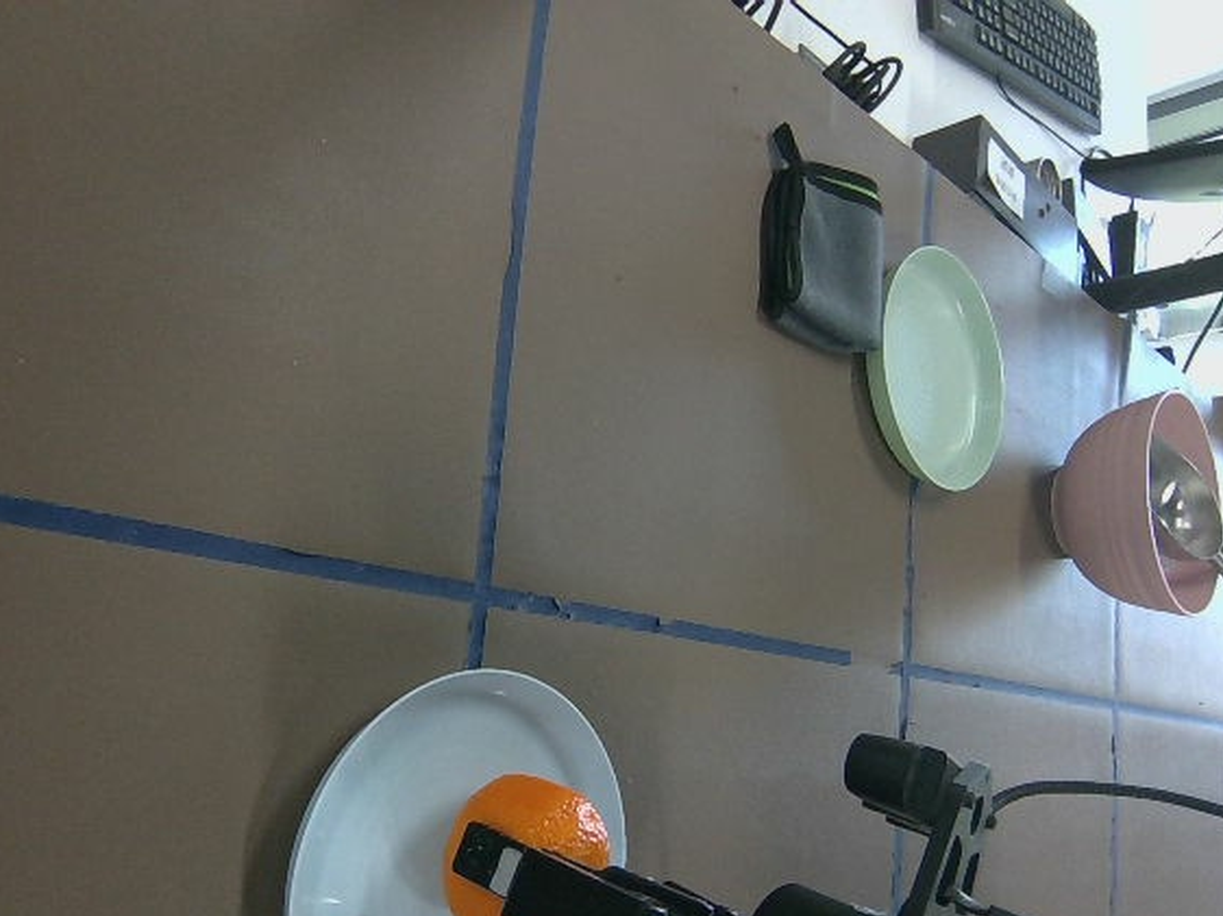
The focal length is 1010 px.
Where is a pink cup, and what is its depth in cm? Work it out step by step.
Location: (1100, 512)
Opposite edges: (1132, 604), (1136, 404)
Apparent size = sqrt((1136 - 1132)^2 + (604 - 404)^2) = 200 px
Physical size: about 17.6 cm
Depth = focal length * physical size / apparent size = 1010 * 17.6 / 200 = 88.9 cm
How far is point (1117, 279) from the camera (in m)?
1.098
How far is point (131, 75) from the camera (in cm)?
39.2
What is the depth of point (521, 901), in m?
0.401
